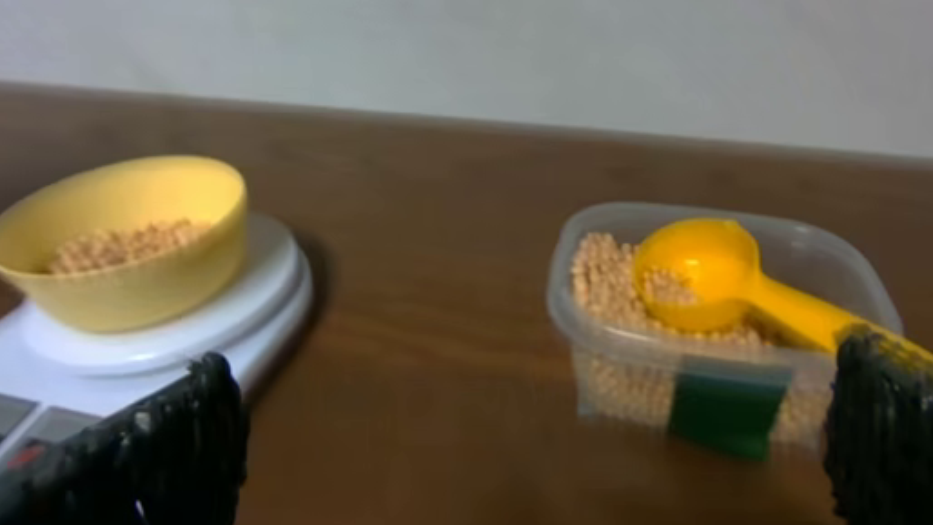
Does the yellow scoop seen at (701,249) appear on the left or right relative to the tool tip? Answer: Right
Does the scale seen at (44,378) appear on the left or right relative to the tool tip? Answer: Left
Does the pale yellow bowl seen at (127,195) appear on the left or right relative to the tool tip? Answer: Left
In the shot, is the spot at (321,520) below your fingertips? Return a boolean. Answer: True
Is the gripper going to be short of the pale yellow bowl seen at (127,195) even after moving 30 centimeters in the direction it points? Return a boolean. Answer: False
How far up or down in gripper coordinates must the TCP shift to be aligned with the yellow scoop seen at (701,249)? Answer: Down by 3.4 inches
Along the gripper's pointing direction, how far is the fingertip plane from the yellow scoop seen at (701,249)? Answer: 8.4 inches
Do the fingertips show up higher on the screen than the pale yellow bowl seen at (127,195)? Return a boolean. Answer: False
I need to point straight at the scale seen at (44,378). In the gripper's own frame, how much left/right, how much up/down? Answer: Left by 9.3 inches and down by 4.9 inches
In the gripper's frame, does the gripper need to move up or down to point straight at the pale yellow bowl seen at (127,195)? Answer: Down
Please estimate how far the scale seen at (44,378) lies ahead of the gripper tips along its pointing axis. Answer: 5.9 inches
